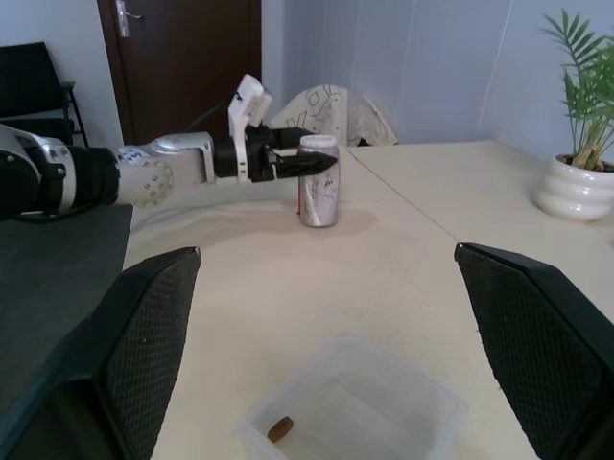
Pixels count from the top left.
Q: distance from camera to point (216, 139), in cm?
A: Maybe 42.6 cm.
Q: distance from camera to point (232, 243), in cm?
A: Maybe 45.3 cm.
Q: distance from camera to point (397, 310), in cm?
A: Maybe 36.2 cm.
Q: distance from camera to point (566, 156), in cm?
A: Maybe 57.3 cm.
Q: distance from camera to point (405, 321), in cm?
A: Maybe 34.8 cm.
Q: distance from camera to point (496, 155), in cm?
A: Maybe 79.4 cm.
